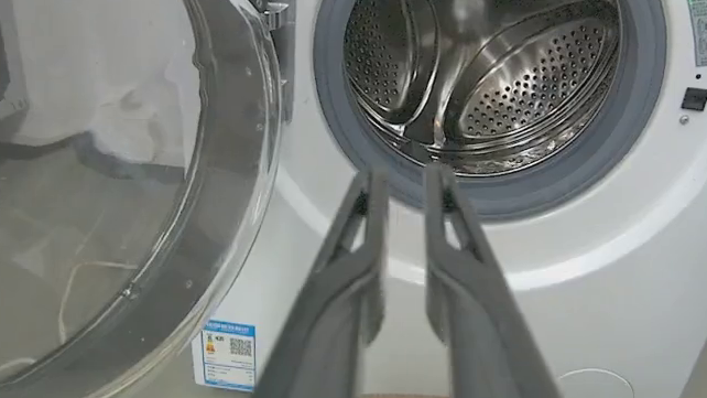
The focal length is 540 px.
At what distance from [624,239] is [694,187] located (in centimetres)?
8.9

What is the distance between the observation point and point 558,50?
823mm

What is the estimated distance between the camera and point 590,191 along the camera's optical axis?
21.51 inches

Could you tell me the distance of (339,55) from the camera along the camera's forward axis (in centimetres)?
52.1

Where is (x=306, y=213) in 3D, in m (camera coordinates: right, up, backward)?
(-0.050, -0.015, -0.598)

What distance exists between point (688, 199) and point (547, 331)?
8.49 inches

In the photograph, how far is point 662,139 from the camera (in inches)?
19.84

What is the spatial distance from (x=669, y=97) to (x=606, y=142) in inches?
2.89

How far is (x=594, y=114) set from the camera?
1.785 ft

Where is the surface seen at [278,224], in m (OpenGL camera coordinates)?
(-0.080, -0.026, -0.595)

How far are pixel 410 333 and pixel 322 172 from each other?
218 mm

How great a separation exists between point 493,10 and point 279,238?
1.614 feet

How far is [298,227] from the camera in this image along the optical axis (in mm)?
600

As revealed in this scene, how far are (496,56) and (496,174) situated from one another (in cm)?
32.8

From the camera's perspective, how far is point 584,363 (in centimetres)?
63.0

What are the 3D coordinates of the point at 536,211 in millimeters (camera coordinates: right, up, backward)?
(196, -14, -568)

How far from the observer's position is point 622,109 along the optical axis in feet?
1.643

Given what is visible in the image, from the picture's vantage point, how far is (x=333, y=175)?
0.585 meters
